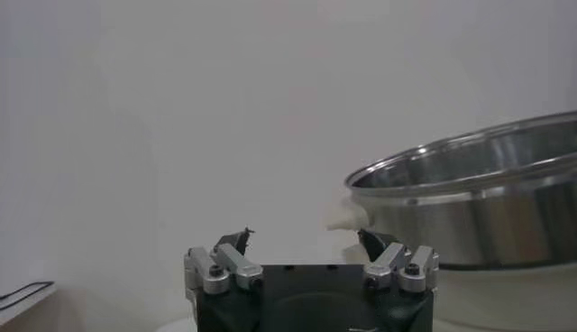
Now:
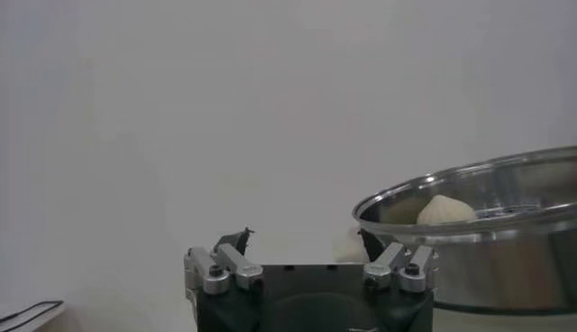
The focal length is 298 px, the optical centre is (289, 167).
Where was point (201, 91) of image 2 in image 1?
[189, 66]
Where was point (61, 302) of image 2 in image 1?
[52, 283]
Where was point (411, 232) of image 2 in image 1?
[403, 195]
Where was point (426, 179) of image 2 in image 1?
[419, 151]
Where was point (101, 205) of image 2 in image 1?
[91, 184]
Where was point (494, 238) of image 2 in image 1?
[483, 196]
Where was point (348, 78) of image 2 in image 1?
[340, 51]
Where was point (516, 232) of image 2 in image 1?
[504, 189]
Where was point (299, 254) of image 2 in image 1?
[293, 230]
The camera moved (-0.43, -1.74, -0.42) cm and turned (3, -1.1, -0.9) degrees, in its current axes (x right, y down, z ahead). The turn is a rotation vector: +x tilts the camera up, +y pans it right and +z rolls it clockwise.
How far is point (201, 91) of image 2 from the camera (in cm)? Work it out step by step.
In image 1: (189, 66)
Lens distortion: small
Without the rotation = (189, 66) rotated by (-3, 1.1, 0.9) degrees = (198, 82)
Disparity in y = 82 - 91 = -9 px, too small to triangulate
Depth ~ 61.6 cm
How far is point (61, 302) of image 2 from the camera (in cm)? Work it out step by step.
In image 1: (52, 283)
Lens distortion: small
Without the rotation = (52, 283) rotated by (-3, 1.1, 0.9) degrees = (54, 296)
Disparity in x = 54 - 61 = -7 px, too small to triangulate
Depth ~ 62.1 cm
